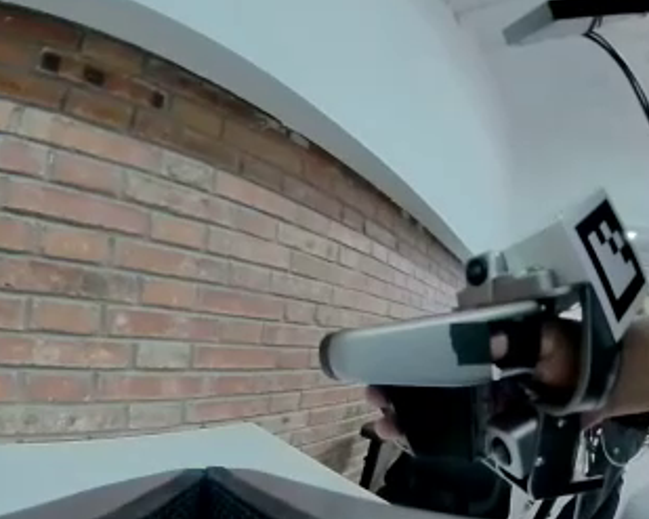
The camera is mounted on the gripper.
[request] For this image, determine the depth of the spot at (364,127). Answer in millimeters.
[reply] 746 millimeters
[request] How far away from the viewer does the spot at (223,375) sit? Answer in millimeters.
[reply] 581 millimeters
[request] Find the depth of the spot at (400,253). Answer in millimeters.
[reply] 1205 millimeters
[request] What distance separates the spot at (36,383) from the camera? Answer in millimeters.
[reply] 300 millimeters
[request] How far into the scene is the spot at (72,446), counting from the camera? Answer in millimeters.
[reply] 317 millimeters
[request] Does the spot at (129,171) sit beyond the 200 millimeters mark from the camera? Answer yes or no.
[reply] Yes
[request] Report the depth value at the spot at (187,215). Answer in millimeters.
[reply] 525 millimeters
